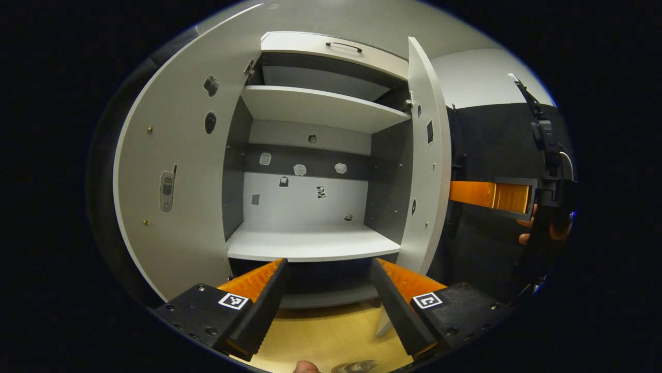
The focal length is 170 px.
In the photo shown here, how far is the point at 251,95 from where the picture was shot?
1.097ft

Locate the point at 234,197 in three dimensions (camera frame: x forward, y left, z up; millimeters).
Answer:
(427, 281, -28)

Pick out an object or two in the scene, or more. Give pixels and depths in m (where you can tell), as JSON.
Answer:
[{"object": "bottle", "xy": [357, 366]}, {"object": "cabinet", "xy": [316, 207], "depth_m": 0.619}, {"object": "wooden counter", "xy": [331, 336]}]

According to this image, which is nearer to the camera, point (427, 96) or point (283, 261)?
point (283, 261)

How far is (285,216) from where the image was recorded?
23.36 inches

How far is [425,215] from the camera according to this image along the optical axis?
324 mm

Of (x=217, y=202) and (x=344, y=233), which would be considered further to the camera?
(x=344, y=233)

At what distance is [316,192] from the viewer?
0.616 meters

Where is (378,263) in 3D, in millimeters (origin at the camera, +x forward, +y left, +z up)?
(132, -45, -77)

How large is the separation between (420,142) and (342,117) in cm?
26.5

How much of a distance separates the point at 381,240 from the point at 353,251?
132 mm

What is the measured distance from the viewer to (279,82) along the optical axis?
1.644 feet

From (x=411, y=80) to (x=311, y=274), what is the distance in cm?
80.3

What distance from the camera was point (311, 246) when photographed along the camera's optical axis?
1.298 feet

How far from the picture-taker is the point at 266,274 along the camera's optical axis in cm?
10.9

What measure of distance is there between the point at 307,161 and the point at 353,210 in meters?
0.284

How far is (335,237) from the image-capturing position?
0.486m

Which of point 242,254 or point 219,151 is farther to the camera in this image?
point 242,254
